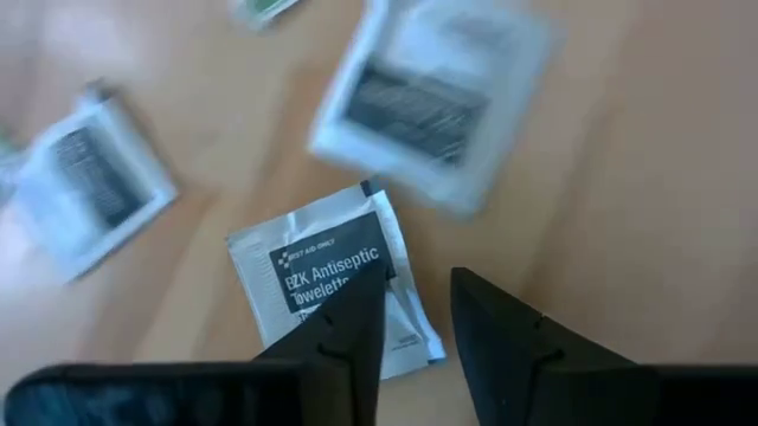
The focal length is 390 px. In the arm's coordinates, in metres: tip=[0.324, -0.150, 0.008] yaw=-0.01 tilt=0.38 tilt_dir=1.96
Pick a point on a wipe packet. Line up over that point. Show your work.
Wipe packet: pixel (326, 275)
Where the gripper would land: (417, 283)
Gap right in the picture: about -0.027 m
Gap up in the picture: about 0.002 m
Picture right, in the arm's axes = (cos(yaw), sin(yaw)) = (cos(-0.01), sin(-0.01)) = (1.000, -0.010)
Picture up, in the arm's axes = (-sin(yaw), cos(yaw)) = (0.010, 1.000)
Move = gap right * picture right + gap up * picture up = -0.027 * (1.000, -0.010) + 0.002 * (0.010, 1.000) = (-0.027, 0.002) m
Goal = tip + move = (0.324, -0.150) + (-0.027, 0.002) = (0.297, -0.148) m
Distance to move = sqrt((-0.027)^2 + 0.002^2) = 0.027 m
Already lined up (within 0.02 m)? 0.027 >= 0.02, so no
